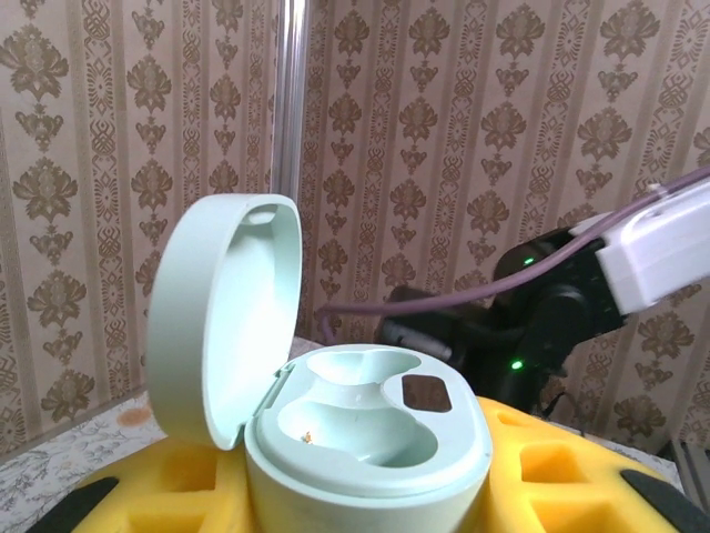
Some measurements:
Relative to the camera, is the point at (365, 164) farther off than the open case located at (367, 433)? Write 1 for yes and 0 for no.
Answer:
1
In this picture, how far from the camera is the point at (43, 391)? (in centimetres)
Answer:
About 54.2cm
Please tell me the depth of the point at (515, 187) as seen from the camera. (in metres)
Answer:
About 0.679m
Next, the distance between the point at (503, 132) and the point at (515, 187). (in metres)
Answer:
About 0.087m
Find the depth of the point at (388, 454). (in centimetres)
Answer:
About 6.8cm
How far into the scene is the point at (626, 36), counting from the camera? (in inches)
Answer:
About 22.8in
